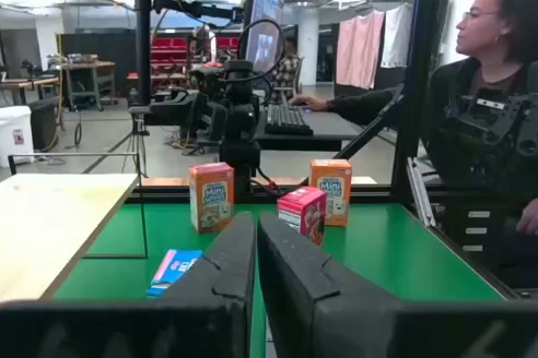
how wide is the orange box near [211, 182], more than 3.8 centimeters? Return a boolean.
True

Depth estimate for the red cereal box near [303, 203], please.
49.3 centimeters.

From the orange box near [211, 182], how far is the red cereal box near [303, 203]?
About 19.8 centimeters apart.

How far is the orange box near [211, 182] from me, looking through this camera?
63.8 centimeters or so.

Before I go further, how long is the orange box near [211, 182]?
12.7 centimeters end to end.

